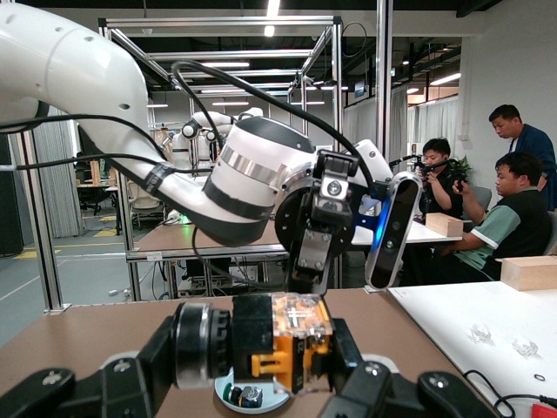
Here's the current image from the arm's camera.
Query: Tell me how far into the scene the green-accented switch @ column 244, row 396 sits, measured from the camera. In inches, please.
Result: around 28 in
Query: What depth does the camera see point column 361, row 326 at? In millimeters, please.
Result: around 997 mm
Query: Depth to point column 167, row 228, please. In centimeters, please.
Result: around 230 cm
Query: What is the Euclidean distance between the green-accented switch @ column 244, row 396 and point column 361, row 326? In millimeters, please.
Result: around 435 mm
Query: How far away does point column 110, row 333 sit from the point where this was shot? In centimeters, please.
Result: around 99 cm
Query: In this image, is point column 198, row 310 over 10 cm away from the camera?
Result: yep
